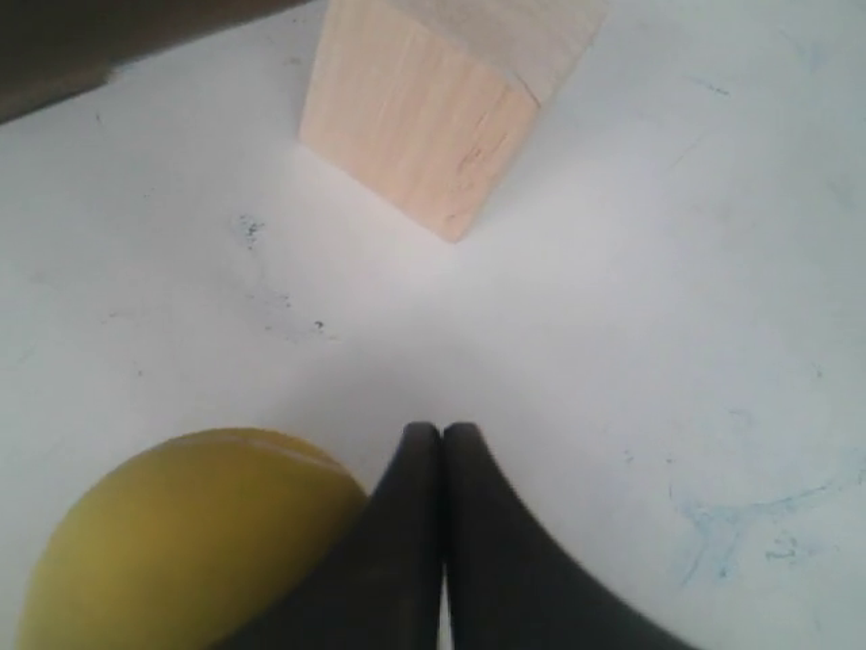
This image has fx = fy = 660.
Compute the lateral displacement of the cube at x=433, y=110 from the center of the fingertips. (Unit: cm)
0.1 centimeters to the left

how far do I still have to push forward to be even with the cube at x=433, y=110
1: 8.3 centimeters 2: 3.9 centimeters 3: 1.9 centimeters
1: 8.3 centimeters

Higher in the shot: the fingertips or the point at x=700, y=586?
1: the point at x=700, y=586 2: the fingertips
2: the fingertips

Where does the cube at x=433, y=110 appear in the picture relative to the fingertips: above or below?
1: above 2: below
1: above

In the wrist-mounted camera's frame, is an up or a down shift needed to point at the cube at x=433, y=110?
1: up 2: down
1: up

